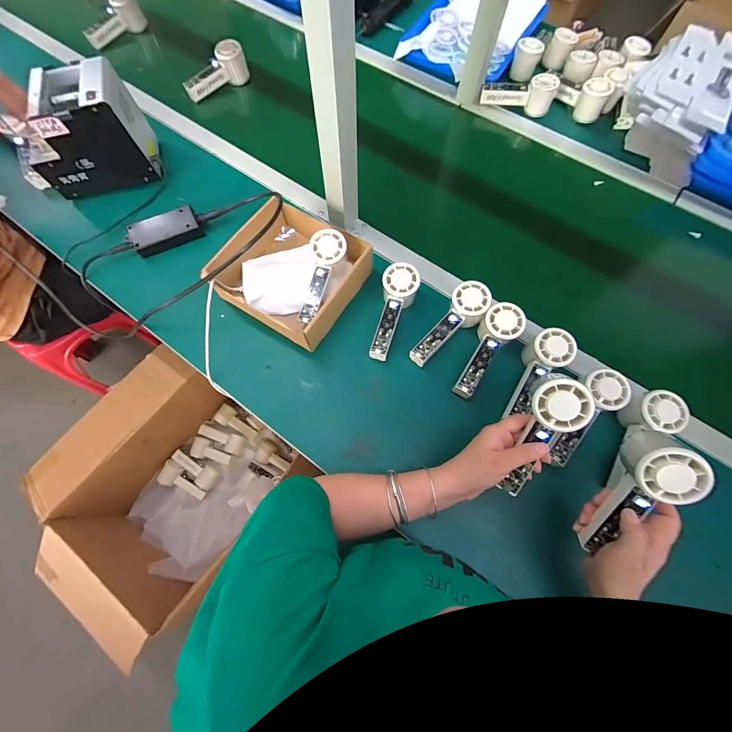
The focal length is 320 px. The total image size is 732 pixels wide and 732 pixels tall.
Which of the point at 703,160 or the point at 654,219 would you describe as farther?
the point at 654,219

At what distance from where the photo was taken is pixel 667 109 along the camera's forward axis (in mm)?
582

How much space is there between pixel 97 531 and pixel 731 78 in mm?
1640

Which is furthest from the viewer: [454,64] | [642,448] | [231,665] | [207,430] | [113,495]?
[207,430]

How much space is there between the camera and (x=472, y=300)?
0.487 metres

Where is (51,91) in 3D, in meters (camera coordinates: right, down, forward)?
(-0.513, -0.448, 0.523)

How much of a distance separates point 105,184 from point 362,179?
53.9 centimetres

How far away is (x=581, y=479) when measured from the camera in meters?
0.457

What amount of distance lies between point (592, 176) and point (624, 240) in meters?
0.218

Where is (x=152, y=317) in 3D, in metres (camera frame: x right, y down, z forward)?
(-0.344, -0.079, 0.521)

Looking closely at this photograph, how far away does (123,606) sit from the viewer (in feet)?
2.165

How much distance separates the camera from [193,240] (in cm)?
59.3

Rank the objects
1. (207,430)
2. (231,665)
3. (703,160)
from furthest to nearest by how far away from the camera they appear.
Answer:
(207,430) > (703,160) > (231,665)

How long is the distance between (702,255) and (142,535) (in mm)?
1593

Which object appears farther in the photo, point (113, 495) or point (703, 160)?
point (113, 495)

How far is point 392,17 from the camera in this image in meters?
0.823

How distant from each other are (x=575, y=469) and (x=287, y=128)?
38.70 inches

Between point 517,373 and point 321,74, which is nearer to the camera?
point 321,74

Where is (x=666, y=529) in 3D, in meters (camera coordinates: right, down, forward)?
(0.310, 0.168, 0.335)

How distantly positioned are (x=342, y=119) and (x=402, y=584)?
0.521m

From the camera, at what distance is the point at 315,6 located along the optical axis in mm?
320

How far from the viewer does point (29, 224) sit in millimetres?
600

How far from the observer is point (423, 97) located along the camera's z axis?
2.484ft
